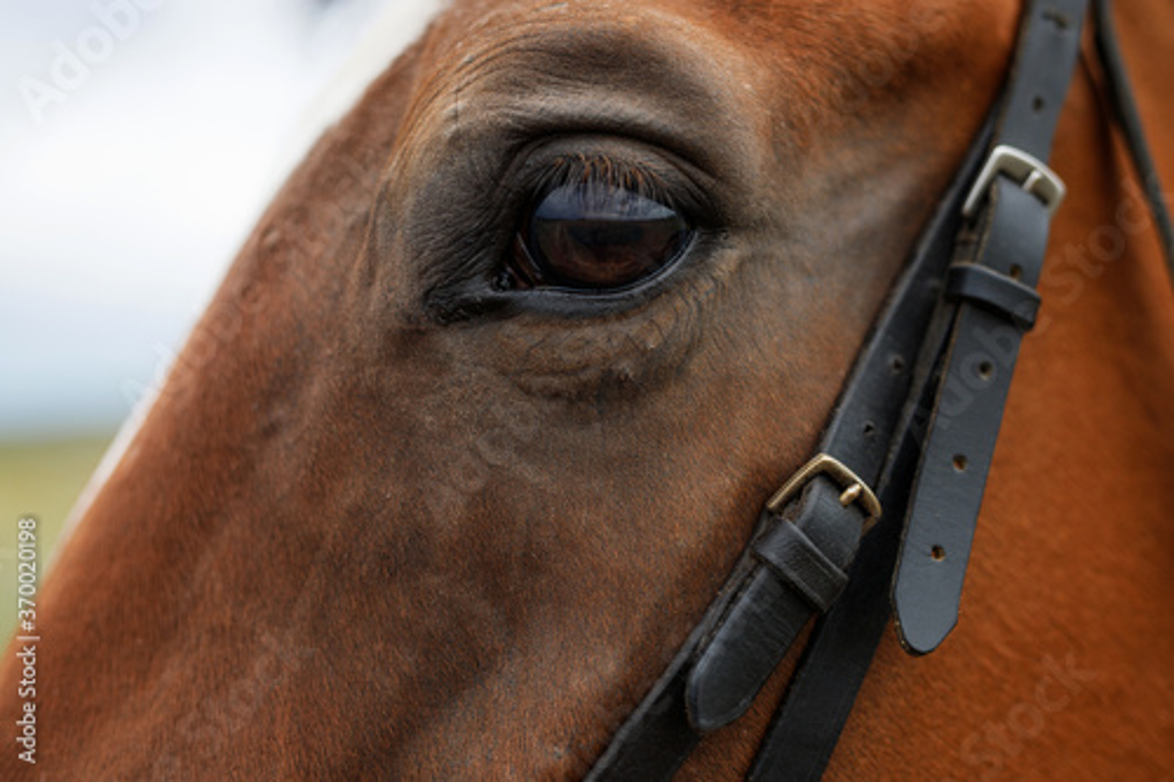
Depth to the metal buckle seen at 839,477, please. Answer: 317 mm
The leather keeper loop seen at 994,292 length? Answer: 23 mm
What is the longest dimension of the metal buckle seen at 839,477? Answer: 21 mm
